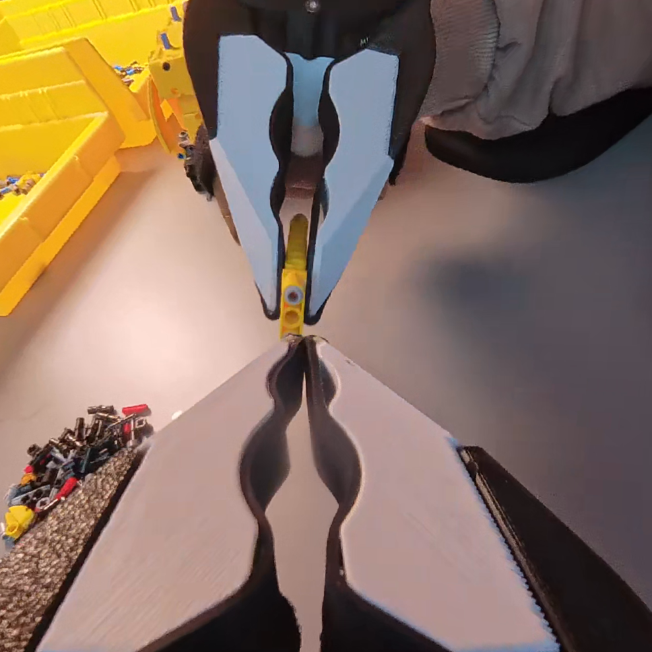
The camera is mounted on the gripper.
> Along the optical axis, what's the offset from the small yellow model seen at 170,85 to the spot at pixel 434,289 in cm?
-7.3 centimetres
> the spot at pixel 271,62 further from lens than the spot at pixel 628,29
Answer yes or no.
No
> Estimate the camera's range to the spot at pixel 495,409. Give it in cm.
25.6 centimetres
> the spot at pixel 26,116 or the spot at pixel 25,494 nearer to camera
The spot at pixel 25,494
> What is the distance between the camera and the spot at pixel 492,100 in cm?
32.3 centimetres
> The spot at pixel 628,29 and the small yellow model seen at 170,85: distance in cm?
27.6 centimetres
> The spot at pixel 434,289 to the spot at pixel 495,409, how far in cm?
9.0 centimetres
